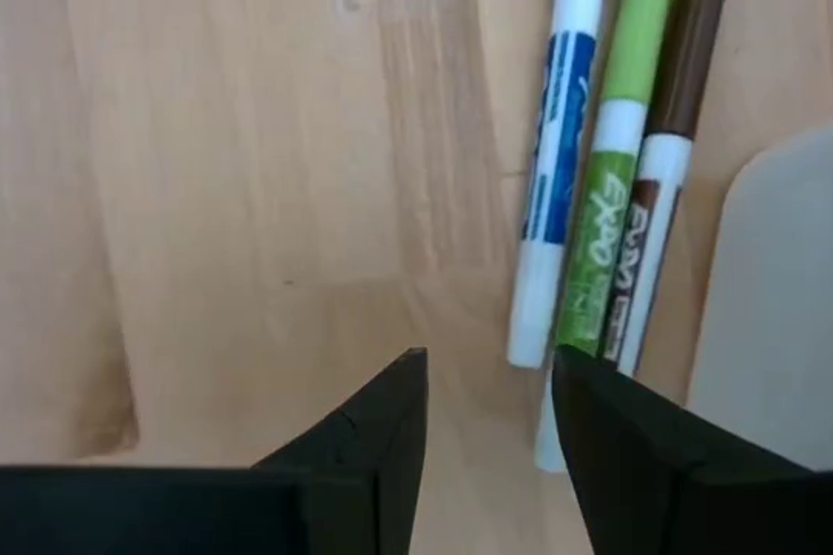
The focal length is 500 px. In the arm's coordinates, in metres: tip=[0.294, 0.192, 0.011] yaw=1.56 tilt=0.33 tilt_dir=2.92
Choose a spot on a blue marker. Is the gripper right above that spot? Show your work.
Blue marker: at (574, 99)
Spot straight below the gripper: (476, 354)
Gap right in the image ≈ 0.021 m
Gap up in the image ≈ 0.060 m
Image right, in the arm's axes = (cos(yaw), sin(yaw)) = (cos(1.56), sin(1.56)) = (0.011, 1.000)
Image up, in the arm's axes = (-sin(yaw), cos(yaw)) = (-1.000, 0.011)
Move = gap right * image right + gap up * image up = 0.021 * (0.011, 1.000) + 0.060 * (-1.000, 0.011) = (-0.060, 0.022) m
Goal = tip + move = (0.294, 0.192) + (-0.060, 0.022) = (0.234, 0.214) m
Distance to move = sqrt((-0.060)^2 + 0.022^2) = 0.064 m
Lined up (within 0.02 m)? 0.064 >= 0.02, so no
